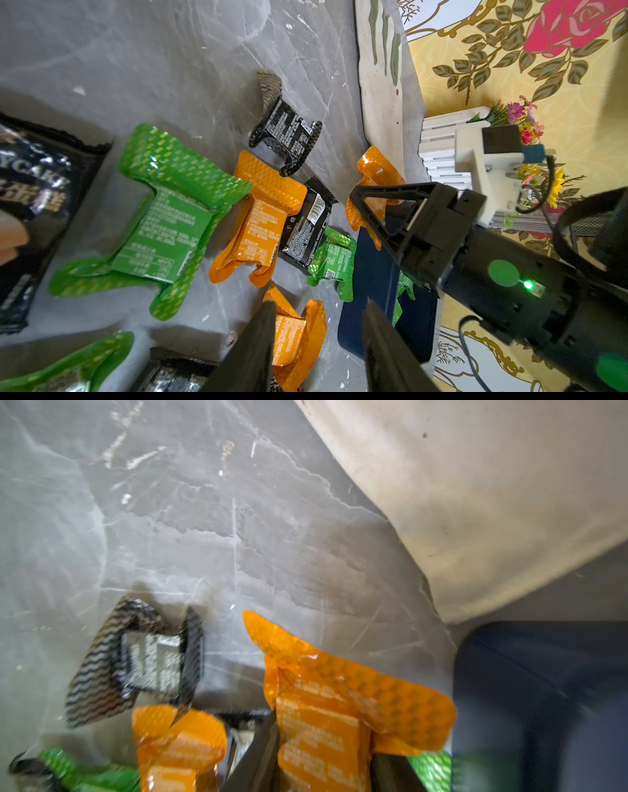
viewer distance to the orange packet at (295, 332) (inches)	7.3
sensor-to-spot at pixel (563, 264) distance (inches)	5.3
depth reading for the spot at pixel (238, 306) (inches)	6.6
